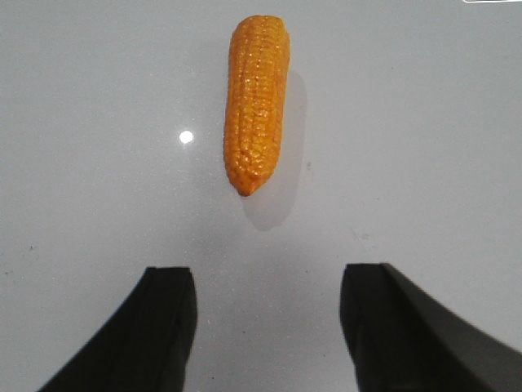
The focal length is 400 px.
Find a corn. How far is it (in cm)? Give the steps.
Pixel: (259, 42)
Edges: (226, 103), (283, 107)
Size in the image = √((283 − 226)² + (107 − 103)²) = 57 px
Actual size ≈ 3.8 cm
Depth = focal length × actual size / size in the image = 400 × 3.8 / 57 = 26.7 cm
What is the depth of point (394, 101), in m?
0.30
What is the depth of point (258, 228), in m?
0.27
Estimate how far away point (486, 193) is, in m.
0.27
